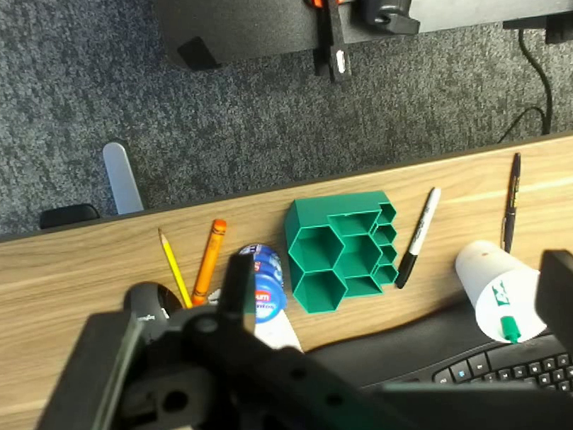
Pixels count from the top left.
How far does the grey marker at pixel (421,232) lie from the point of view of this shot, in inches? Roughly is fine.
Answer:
25 in
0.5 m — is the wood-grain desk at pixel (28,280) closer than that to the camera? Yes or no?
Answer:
no
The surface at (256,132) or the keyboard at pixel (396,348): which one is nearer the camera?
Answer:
the keyboard at pixel (396,348)
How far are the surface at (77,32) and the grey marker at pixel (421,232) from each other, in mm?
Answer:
994 mm
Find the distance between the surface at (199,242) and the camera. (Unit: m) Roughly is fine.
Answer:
0.63 m
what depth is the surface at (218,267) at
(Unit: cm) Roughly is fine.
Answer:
64 cm
